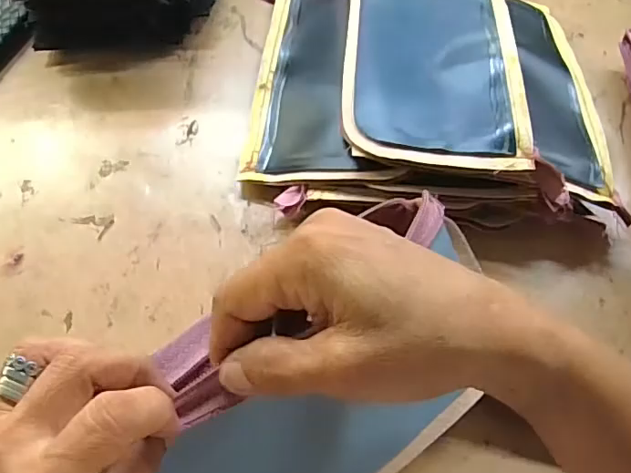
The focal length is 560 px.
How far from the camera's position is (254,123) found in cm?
40.1

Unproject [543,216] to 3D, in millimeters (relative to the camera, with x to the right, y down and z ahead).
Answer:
(153, -19, 355)

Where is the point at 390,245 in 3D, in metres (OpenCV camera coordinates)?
(0.024, 0.003, 0.180)

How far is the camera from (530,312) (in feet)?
0.57

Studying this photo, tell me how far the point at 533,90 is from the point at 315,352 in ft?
1.04

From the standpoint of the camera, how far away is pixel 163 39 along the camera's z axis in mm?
439

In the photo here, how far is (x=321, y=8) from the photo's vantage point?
1.487ft

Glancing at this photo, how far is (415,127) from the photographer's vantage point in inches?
13.90

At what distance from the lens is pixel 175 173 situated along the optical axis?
397 millimetres

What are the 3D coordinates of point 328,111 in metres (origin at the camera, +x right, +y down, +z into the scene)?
(0.011, -0.088, 0.389)

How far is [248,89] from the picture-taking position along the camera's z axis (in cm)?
43.3

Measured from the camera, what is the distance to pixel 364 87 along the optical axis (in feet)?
1.23

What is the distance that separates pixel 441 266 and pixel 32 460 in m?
0.14

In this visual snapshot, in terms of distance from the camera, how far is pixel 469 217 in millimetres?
362
